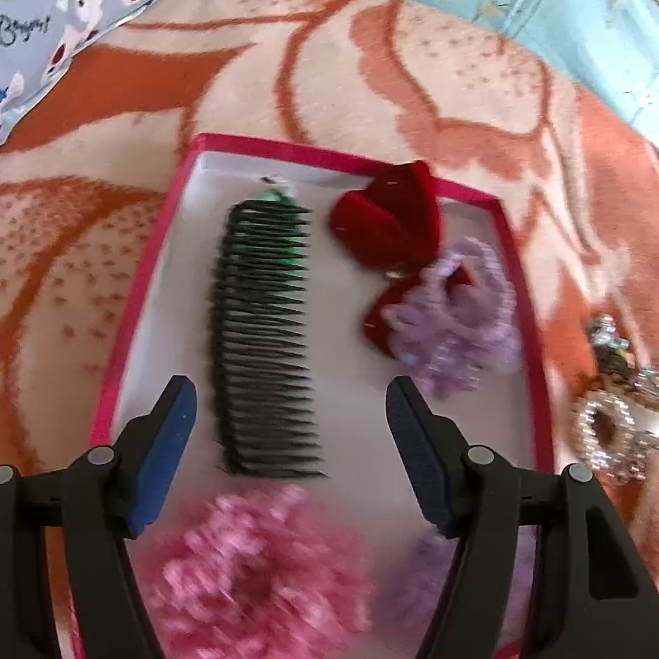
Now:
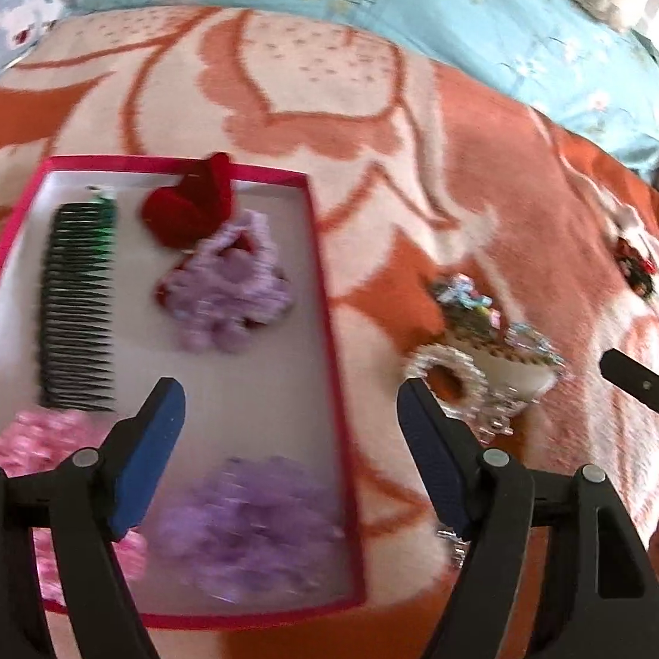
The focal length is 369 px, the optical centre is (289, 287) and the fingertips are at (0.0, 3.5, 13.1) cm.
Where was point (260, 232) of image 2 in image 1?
[494, 269]
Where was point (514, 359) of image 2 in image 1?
[644, 405]
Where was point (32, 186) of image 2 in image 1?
[182, 169]
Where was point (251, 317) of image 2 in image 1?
[483, 366]
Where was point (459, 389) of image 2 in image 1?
[611, 435]
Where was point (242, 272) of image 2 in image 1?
[476, 313]
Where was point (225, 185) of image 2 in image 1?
[433, 202]
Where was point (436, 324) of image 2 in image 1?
[592, 367]
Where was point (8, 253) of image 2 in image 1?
[158, 254]
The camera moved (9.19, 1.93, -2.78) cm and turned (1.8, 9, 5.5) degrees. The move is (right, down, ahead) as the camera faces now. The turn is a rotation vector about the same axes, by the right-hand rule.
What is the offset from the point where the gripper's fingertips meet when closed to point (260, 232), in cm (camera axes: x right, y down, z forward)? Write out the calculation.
Same point in image 1: (494, 269)
Lens distortion: too large to triangulate
Estimated depth ≈ 20.7 cm
Right of the camera = (x - centre x) * depth / focal length = (260 - 289) * 20.7 / 369 = -1.6 cm
Down from the camera = (y - centre y) * depth / focal length = (232 - 287) * 20.7 / 369 = -3.1 cm
Offset = (right, down, depth) - fingertips = (-1.6, -3.1, 20.7) - (0.0, 3.5, 13.1) = (-1.6, -6.6, 7.6) cm
Between the fingers? no
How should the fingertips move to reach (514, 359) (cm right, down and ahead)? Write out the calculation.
Same point in image 1: (644, 405)
Lens distortion: too large to triangulate
Estimated depth ≈ 23.9 cm
Right of the camera ≈ 17.2 cm
Down from the camera ≈ 5.5 cm
Offset = (right, down, depth) - fingertips = (17.2, 5.5, 23.9) - (0.0, 3.5, 13.1) = (17.2, 2.0, 10.8) cm
Between the fingers? no
